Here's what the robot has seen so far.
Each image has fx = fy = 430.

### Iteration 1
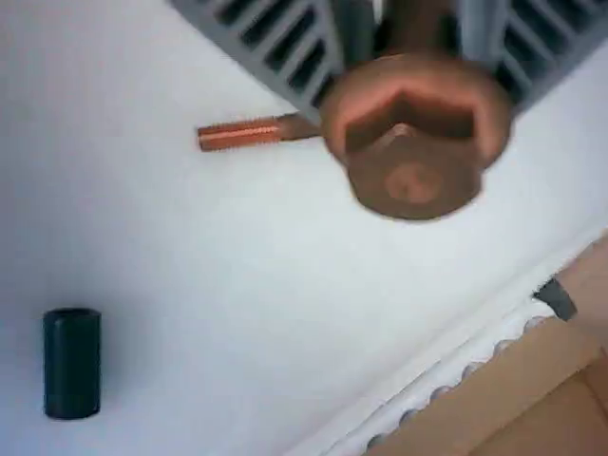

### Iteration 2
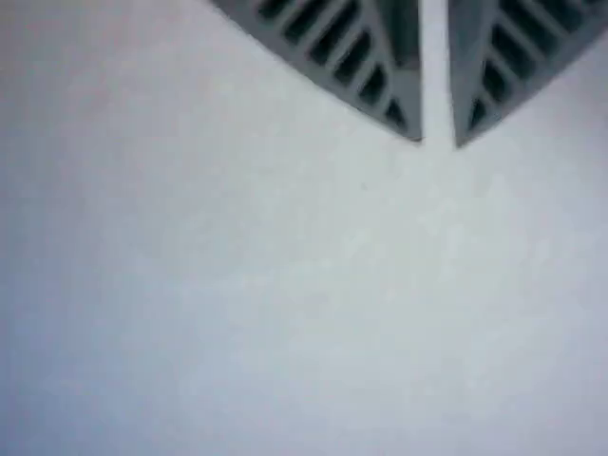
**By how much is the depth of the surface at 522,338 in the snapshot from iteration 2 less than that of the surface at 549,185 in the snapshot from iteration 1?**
12.4 cm.

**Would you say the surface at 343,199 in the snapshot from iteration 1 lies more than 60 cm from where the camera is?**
No.

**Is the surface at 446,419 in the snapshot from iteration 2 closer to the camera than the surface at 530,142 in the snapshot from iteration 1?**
Yes.

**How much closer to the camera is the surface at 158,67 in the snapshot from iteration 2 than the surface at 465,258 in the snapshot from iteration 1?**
8.0 cm.

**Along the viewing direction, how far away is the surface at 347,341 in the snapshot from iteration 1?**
31.0 cm.

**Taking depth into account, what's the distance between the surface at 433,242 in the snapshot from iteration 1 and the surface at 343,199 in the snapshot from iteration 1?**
7.1 cm.

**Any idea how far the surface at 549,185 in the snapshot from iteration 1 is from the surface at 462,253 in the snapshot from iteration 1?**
7.6 cm.

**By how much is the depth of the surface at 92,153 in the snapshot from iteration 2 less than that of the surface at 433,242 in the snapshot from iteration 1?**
11.2 cm.

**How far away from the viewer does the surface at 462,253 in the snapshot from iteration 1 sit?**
30.6 cm.

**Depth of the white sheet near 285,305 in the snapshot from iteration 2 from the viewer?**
17.5 cm.

